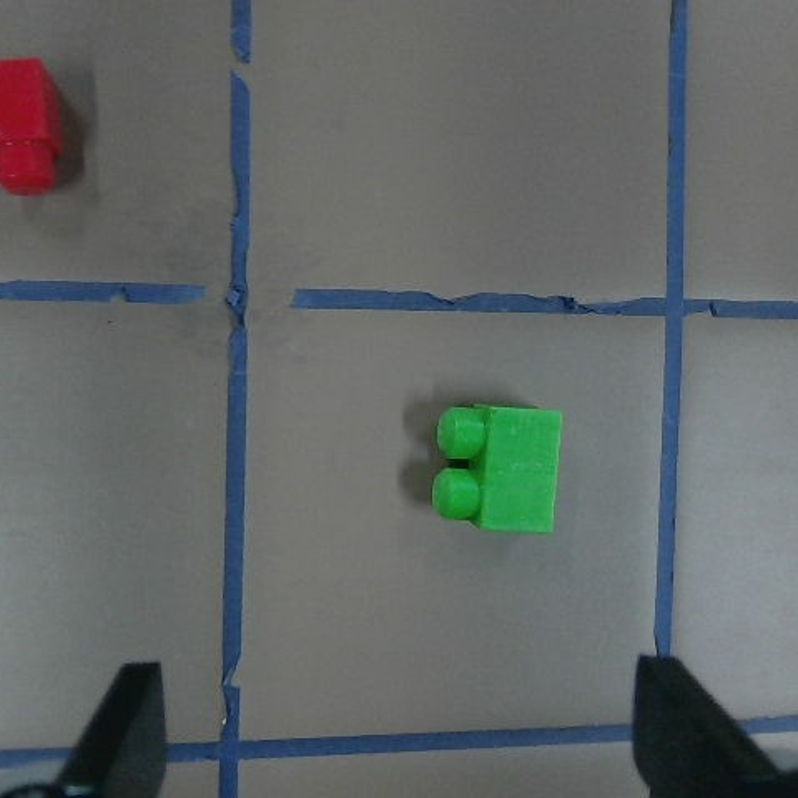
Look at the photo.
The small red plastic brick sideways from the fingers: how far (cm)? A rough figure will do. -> 16 centimeters left
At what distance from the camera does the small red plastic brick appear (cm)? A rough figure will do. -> 35 centimeters
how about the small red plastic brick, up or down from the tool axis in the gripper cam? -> up
